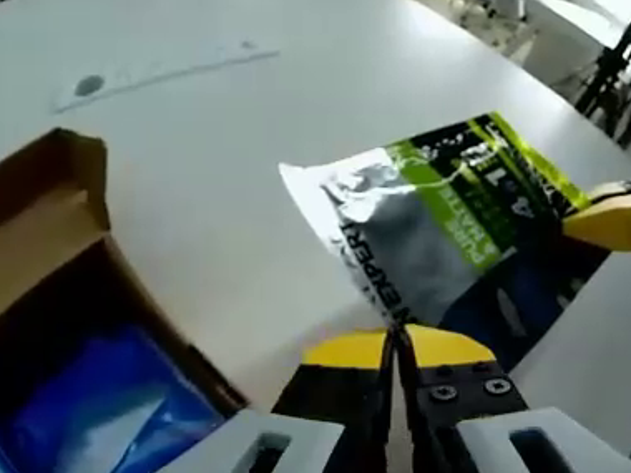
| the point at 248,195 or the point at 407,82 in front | the point at 248,195 |
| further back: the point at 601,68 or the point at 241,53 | the point at 601,68 |
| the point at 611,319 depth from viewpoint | 0.235 m |
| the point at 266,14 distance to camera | 0.473 m |
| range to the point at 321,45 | 0.433 m |
